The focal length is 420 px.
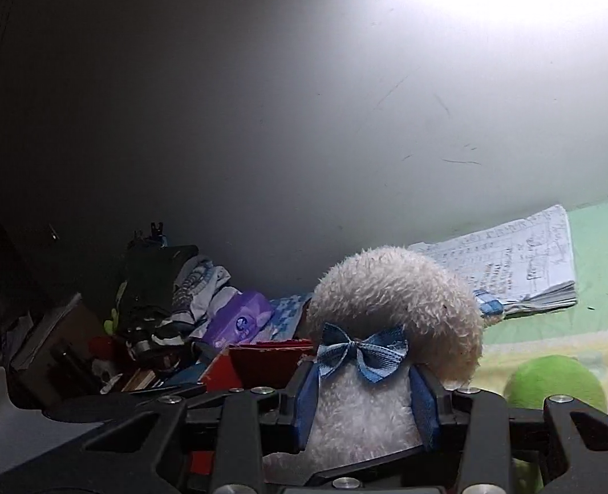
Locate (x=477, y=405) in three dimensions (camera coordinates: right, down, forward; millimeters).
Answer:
(39, 36, 87)

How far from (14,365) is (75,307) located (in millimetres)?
316

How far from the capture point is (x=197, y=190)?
98.2 cm

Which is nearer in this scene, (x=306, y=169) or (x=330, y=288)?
(x=330, y=288)

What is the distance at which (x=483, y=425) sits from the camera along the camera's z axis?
0.251 feet

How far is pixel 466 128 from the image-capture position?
0.581m

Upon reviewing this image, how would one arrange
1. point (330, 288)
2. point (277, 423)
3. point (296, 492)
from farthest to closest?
1. point (330, 288)
2. point (277, 423)
3. point (296, 492)

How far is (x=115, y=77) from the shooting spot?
91.3cm

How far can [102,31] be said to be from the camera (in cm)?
84.6

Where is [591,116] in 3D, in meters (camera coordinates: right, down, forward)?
(0.383, -0.186, 0.465)

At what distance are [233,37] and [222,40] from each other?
0.026 meters

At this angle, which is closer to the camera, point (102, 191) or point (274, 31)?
point (274, 31)

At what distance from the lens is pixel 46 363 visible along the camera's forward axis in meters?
1.139

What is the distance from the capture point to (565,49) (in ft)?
1.436

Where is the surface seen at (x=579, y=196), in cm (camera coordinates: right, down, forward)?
(40.5, -8.1, 53.4)

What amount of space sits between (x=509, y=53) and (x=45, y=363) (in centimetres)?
142.1

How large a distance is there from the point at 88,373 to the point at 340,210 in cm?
81.8

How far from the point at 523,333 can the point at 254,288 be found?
757 millimetres

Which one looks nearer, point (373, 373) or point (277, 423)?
point (277, 423)

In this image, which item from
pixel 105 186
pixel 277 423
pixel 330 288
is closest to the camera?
pixel 277 423

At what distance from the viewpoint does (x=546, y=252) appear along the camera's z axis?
0.488 m

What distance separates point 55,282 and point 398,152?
2.077 m

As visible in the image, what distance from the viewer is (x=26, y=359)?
114.0 centimetres
